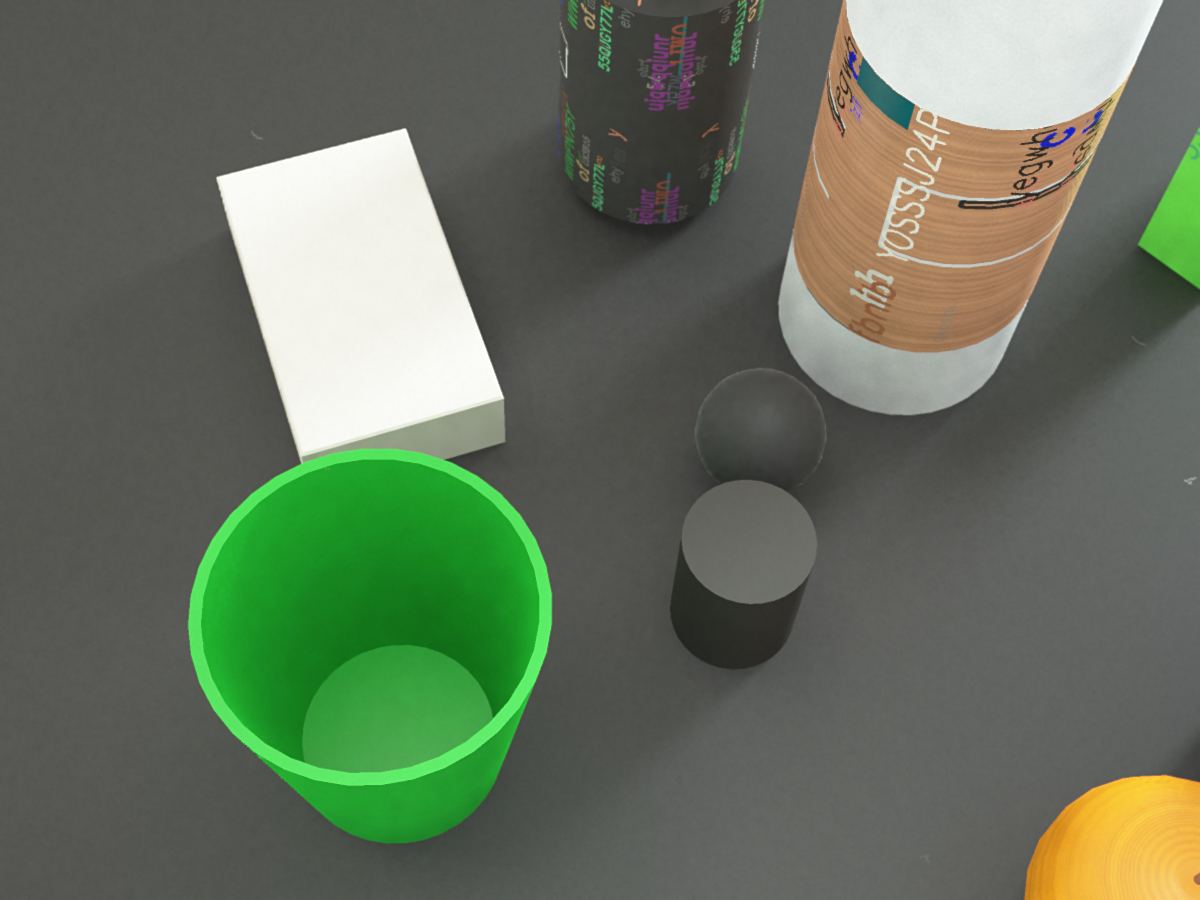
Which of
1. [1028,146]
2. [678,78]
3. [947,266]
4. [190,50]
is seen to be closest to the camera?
[1028,146]

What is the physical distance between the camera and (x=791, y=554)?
1.669 ft

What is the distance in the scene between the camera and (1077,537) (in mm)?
571

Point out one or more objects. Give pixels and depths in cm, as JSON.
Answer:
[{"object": "ball", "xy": [761, 429], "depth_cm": 54.2}, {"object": "box", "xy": [362, 303], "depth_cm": 56.7}]

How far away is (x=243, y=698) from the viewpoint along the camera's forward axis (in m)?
0.468

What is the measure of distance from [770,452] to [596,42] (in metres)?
0.131

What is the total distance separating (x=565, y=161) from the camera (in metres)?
0.612

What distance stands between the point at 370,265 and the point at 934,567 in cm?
19.8

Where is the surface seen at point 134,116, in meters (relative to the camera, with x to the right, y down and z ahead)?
(-0.160, -0.115, 0.633)

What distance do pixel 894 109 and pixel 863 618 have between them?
0.165 m

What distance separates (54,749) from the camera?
0.531 metres

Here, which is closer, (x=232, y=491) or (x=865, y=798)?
(x=865, y=798)

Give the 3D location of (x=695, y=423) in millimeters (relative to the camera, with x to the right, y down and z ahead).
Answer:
(30, -8, 585)

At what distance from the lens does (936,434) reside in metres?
0.586

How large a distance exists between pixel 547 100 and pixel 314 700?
0.757 feet

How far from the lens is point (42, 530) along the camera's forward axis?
56.2 cm

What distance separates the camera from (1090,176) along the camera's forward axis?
63.3cm

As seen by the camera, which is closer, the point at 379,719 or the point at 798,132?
the point at 379,719
